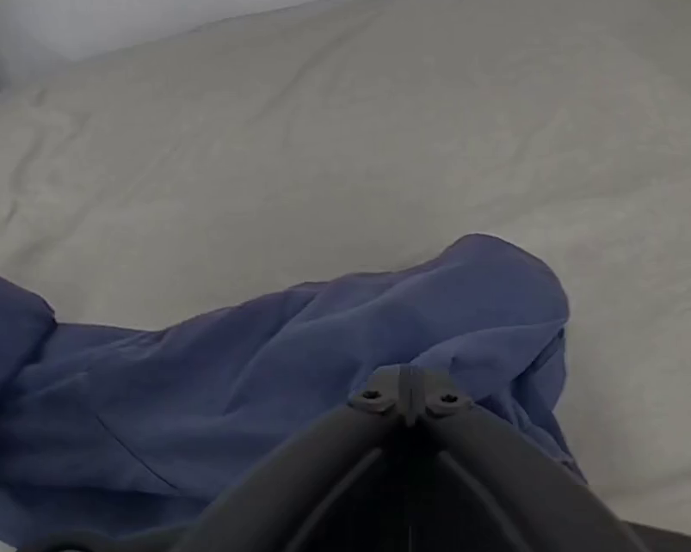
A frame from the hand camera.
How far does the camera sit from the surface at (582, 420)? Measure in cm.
18.8

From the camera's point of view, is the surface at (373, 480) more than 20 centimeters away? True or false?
False.

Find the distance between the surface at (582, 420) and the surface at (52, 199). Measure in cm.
53.2

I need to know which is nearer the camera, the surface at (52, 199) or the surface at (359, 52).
surface at (52, 199)

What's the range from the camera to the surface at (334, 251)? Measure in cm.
31.4

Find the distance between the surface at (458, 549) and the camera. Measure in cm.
7.9

